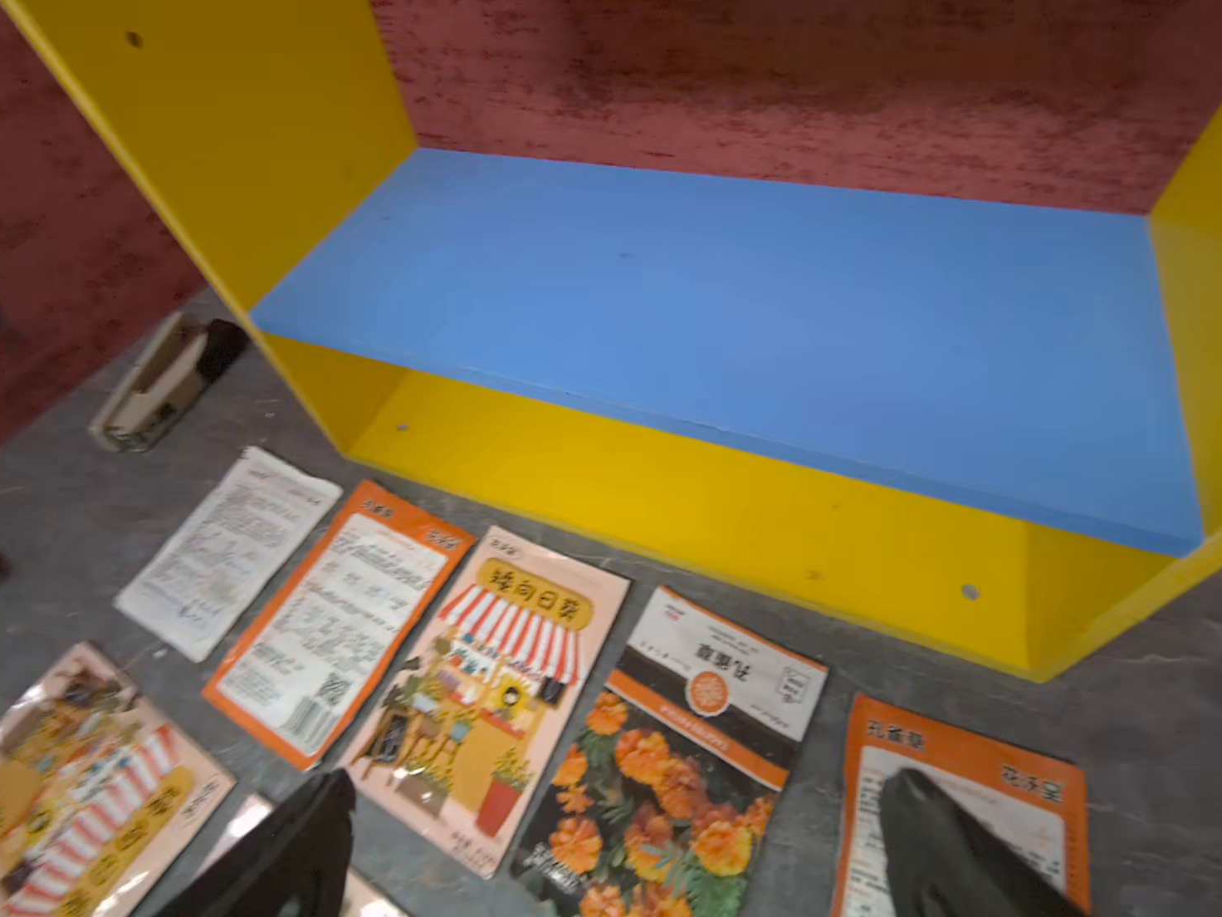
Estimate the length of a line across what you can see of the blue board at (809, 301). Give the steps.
Actual size ≈ 48.0 cm
Endpoints: (372, 195), (1177, 392)
Size in the image = √((1177 − 372)² + (392 − 195)²) = 829 px
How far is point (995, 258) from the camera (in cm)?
29.6
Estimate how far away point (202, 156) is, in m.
0.310
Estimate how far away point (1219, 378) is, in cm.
21.6
